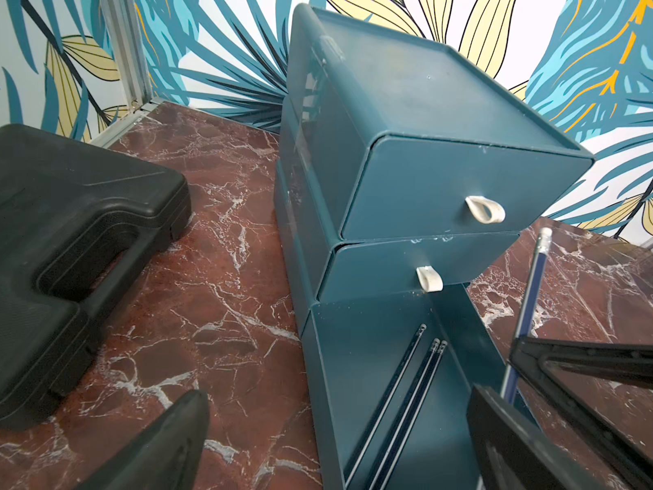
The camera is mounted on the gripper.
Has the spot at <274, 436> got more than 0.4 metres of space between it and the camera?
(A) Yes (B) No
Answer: (B)
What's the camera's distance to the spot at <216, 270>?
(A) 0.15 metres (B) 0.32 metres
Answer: (B)
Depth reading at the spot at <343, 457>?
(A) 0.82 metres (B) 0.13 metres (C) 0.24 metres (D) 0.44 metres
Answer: (C)
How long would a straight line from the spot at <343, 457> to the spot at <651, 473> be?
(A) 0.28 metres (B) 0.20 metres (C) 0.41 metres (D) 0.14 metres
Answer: (B)
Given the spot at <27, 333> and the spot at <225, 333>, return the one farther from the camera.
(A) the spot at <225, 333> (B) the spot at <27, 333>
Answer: (A)
